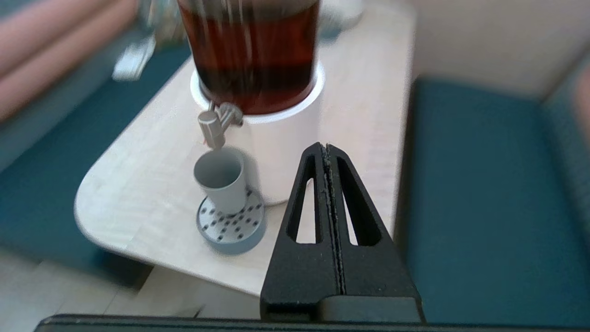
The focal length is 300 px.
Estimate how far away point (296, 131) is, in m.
0.450
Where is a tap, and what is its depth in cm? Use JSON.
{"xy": [215, 120], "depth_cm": 37.5}
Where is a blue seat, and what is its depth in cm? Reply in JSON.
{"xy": [498, 265], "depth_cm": 82.4}
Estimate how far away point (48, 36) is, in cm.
104.5
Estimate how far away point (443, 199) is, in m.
0.955
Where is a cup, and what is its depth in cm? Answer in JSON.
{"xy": [220, 176], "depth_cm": 48.6}
